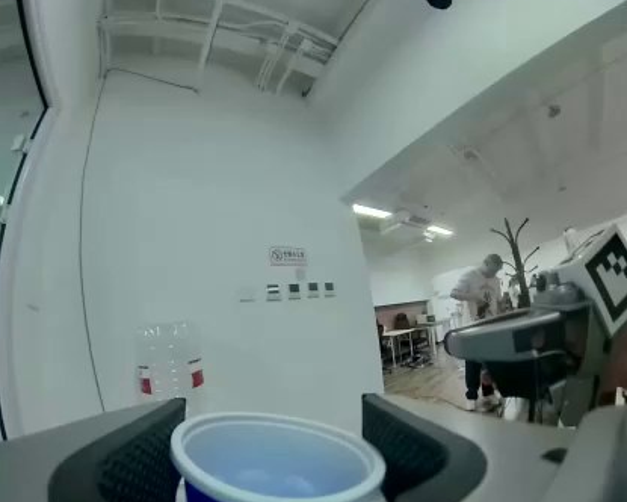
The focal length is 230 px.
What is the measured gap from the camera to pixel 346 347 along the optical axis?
135.1 centimetres

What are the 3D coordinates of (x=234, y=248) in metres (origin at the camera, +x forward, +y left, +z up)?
(1.159, 0.412, 0.019)

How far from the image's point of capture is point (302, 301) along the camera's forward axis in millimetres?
1283

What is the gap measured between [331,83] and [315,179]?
1.00 m

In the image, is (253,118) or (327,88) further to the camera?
(327,88)

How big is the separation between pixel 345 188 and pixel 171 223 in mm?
1263

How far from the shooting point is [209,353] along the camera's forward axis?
897mm

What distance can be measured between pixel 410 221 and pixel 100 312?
14.811 feet

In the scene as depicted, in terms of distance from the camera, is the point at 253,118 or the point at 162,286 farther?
the point at 253,118

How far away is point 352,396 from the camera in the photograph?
125.1 cm

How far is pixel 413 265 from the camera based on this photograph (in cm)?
588.5

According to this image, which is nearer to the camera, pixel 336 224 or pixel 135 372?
pixel 135 372

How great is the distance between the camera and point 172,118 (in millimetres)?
1229

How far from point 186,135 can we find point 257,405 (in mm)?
1623

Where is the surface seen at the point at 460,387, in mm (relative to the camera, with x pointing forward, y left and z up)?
(2702, -2167, -1815)

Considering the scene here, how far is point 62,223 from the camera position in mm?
683

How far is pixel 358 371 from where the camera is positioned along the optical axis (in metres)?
1.34

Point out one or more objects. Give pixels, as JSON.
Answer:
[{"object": "person", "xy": [482, 301]}]
